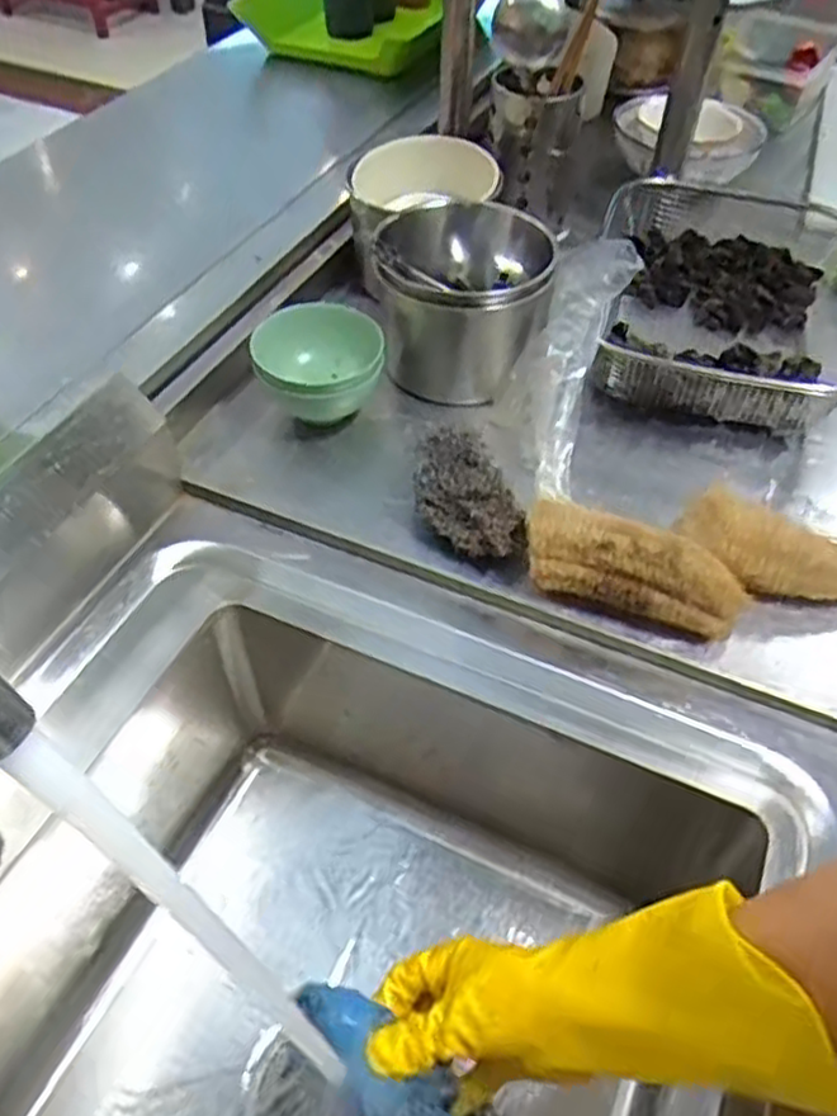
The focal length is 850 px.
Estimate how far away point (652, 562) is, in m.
0.585
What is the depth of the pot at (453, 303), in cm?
76.2
